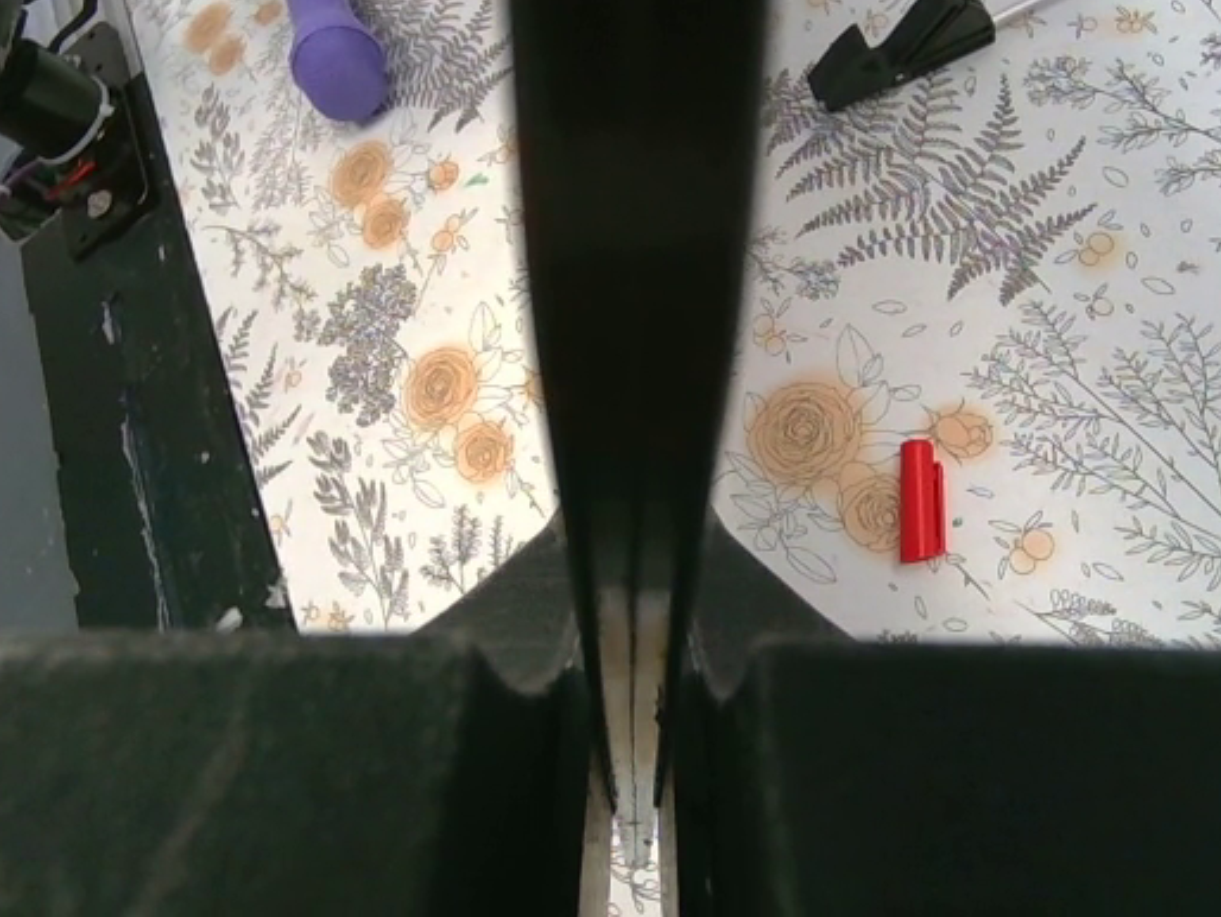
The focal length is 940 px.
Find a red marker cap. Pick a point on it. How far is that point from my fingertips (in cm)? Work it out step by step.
Where the fingertips would meet: at (640, 477), depth ≈ 14.9 cm
Red marker cap: at (920, 471), depth ≈ 31.8 cm
Ahead = object depth - fingertip depth = 31.8 - 14.9 = 16.9 cm
Right of the fingertips ≈ 9.4 cm
Down from the fingertips ≈ 2.0 cm
Distance = √(ahead² + right² + down²) = √(16.9² + 9.4² + 2.0²) = 19.4 cm
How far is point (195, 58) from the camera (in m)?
0.604
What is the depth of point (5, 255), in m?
0.618
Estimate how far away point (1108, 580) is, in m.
0.290
